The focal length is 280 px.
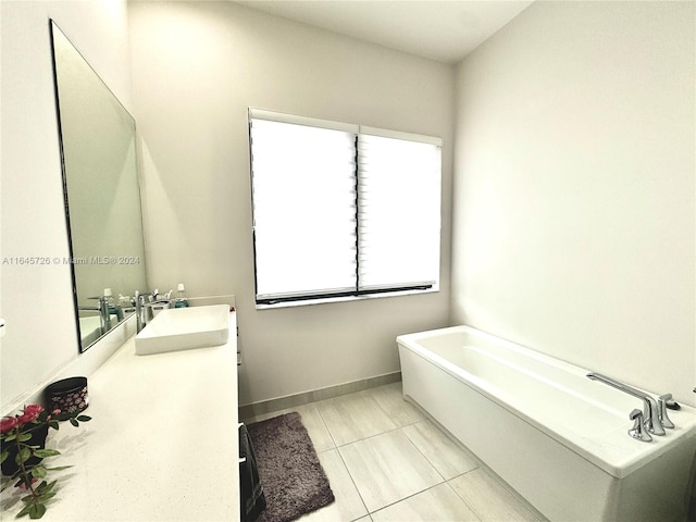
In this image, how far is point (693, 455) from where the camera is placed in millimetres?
1299

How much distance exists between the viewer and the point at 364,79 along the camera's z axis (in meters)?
2.34

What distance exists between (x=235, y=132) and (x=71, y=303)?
145cm

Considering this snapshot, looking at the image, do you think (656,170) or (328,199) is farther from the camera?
(328,199)

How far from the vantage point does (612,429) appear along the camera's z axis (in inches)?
56.8

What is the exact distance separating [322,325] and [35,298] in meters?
1.71

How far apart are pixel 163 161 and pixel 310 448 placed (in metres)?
2.15

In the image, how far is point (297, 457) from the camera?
1755 millimetres

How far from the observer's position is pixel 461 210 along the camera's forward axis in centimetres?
270

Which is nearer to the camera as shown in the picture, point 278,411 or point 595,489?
point 595,489

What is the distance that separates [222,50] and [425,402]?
2.96 m

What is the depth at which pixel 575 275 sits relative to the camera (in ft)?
5.92

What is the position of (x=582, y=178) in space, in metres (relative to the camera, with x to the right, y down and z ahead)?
(1.47, -0.52, 1.74)

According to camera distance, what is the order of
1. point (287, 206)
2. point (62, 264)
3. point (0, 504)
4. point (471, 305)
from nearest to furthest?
point (0, 504)
point (62, 264)
point (287, 206)
point (471, 305)

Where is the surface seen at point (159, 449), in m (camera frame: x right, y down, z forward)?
(-0.51, 0.51, 0.75)

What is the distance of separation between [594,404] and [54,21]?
10.3 ft

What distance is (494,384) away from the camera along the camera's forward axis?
7.38 feet

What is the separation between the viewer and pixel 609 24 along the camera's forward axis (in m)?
1.57

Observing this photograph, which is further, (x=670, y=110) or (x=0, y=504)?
(x=670, y=110)

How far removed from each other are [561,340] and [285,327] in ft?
6.55

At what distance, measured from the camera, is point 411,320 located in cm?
272

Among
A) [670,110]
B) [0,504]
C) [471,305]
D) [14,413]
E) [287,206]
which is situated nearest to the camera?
[0,504]

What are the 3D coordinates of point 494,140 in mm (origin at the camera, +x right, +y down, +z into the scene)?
(1224, -1005, 2322)
